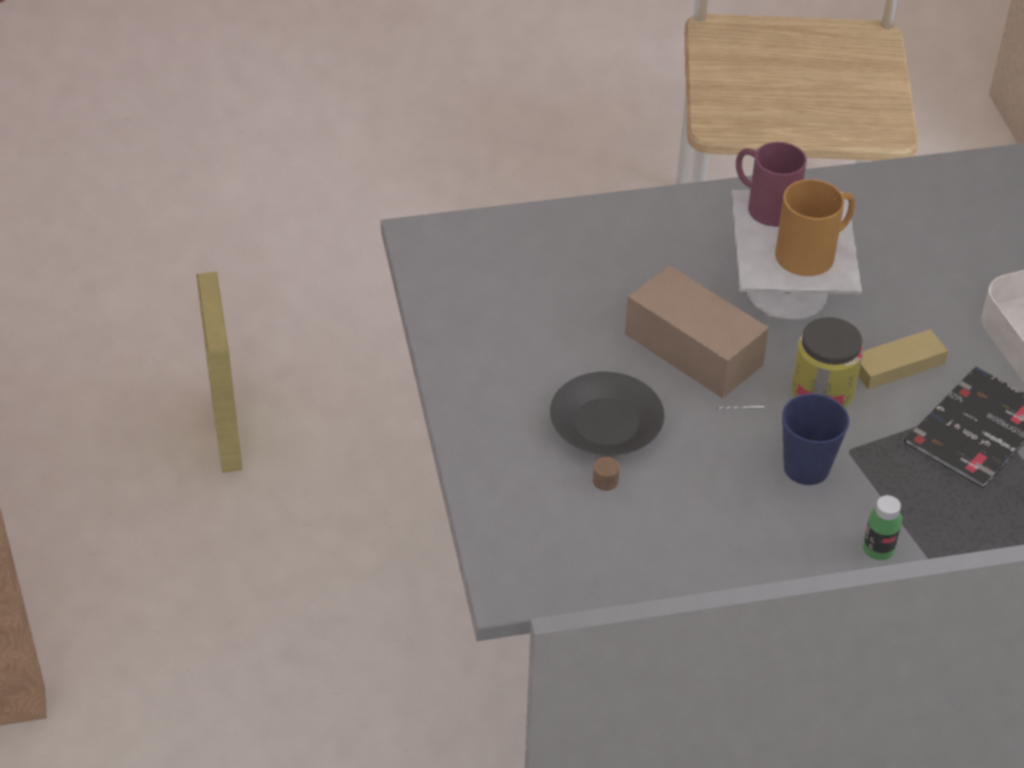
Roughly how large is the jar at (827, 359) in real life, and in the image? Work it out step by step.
Physical size: about 10.8 cm
Endpoints: (821, 394), (836, 318)
Size in pixels = sqrt((836 - 821)^2 + (394 - 318)^2) = 77 px
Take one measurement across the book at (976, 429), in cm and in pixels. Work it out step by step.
Physical size: about 13.0 cm
Endpoints: (944, 399), (1009, 459)
Size in pixels = sqrt((1009 - 944)^2 + (459 - 399)^2) = 88 px
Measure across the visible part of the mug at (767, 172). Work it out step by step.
Physical size: about 10.9 cm
Endpoints: (748, 209), (784, 142)
Size in pixels = sqrt((784 - 748)^2 + (209 - 142)^2) = 76 px
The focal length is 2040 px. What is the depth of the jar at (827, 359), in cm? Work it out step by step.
Depth = focal length * physical size / size in pixels = 2040 * 10.8 / 77 = 286.1 cm
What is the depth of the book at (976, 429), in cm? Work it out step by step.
Depth = focal length * physical size / size in pixels = 2040 * 13.0 / 88 = 301.4 cm
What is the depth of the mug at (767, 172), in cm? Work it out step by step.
Depth = focal length * physical size / size in pixels = 2040 * 10.9 / 76 = 292.6 cm
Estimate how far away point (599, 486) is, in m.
2.754
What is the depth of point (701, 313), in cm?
288.7
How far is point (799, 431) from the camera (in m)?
2.785
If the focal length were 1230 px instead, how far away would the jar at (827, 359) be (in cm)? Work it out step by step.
Depth = focal length * physical size / size in pixels = 1230 * 10.8 / 77 = 172.5 cm
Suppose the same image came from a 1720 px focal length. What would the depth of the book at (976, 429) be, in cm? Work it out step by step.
Depth = focal length * physical size / size in pixels = 1720 * 13.0 / 88 = 254.1 cm
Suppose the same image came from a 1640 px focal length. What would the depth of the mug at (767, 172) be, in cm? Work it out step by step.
Depth = focal length * physical size / size in pixels = 1640 * 10.9 / 76 = 235.2 cm
